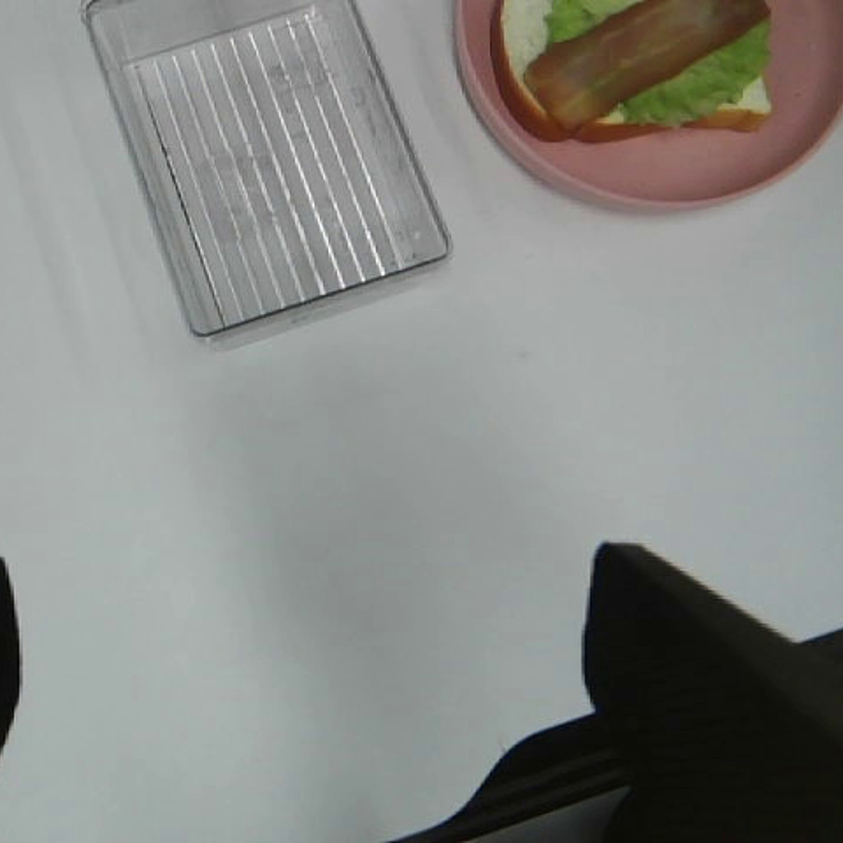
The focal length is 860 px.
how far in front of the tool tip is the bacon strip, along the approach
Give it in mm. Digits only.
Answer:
379
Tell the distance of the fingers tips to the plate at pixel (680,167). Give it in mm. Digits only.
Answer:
426
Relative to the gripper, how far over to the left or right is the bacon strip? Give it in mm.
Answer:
right by 185
